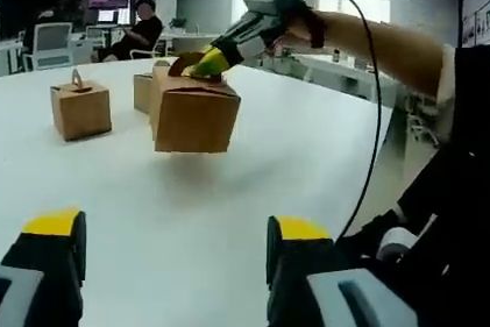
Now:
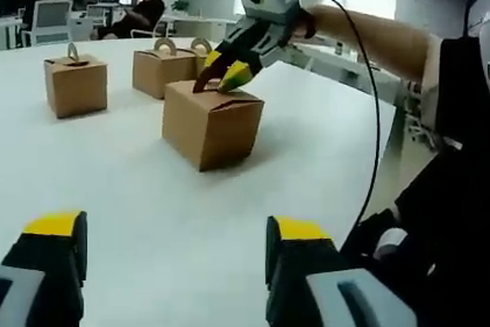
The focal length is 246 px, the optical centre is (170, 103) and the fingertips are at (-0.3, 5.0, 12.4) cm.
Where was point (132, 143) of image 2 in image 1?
[136, 162]
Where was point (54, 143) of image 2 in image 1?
[63, 164]
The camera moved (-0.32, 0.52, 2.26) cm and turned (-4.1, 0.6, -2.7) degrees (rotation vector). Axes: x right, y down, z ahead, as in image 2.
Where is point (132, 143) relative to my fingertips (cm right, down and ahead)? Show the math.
Same point in image 1: (136, 162)
Lens distortion: small
Corrected for the turn = (136, 162) rotated by (4.1, -0.6, 2.7) degrees = (132, 142)
Parallax in y = 142 - 143 = -1 px, too small to triangulate
Estimated depth ≈ 33.8 cm
Right of the camera ≈ -5.4 cm
Down from the camera ≈ 5.6 cm
From the fingertips = (right, down, depth) - fingertips = (-5.4, 5.6, 33.8) - (-0.3, 5.0, 12.4) = (-5.1, 0.6, 21.4) cm
Between the fingers? no
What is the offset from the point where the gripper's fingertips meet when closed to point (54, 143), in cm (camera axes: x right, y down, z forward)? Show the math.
Same point in image 1: (63, 164)
Lens distortion: too large to triangulate
Estimated depth ≈ 31.5 cm
Right of the camera ≈ -16.3 cm
Down from the camera ≈ 5.6 cm
From the fingertips = (right, down, depth) - fingertips = (-16.3, 5.6, 31.5) - (-0.3, 5.0, 12.4) = (-16.0, 0.6, 19.1) cm
Between the fingers? no
